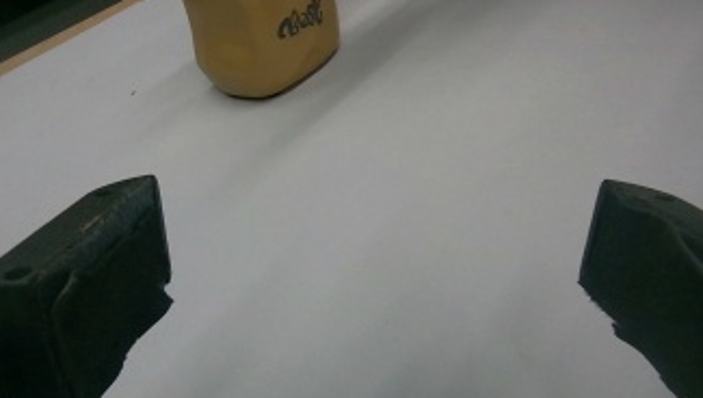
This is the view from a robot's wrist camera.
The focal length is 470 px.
Query: Which of the point at (215, 232) and the point at (321, 329) is at the greater distance from the camera?
Result: the point at (215, 232)
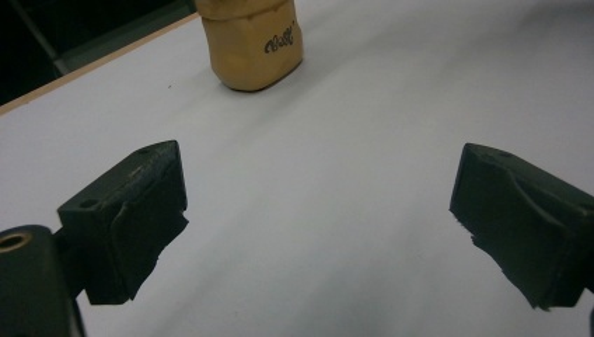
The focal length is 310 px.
Query: Which of the point at (300, 197) and the point at (308, 83) is at the greater distance from the camera?
Result: the point at (308, 83)
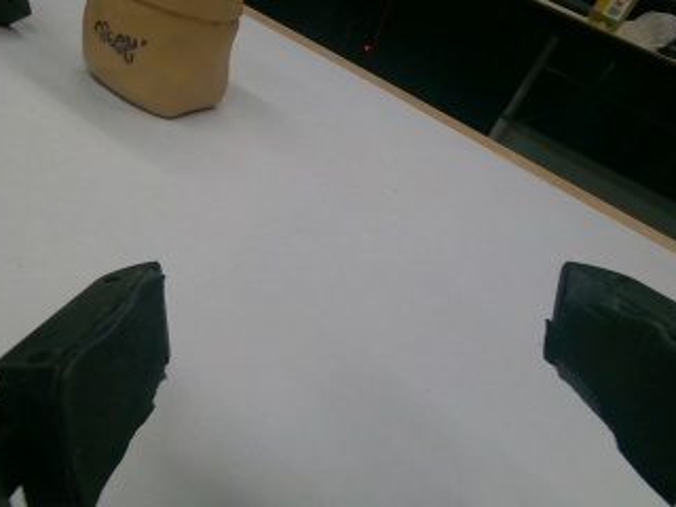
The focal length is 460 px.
Query: Which of the point at (567, 102) and the point at (550, 446) is at the greater distance from the camera?
Result: the point at (567, 102)
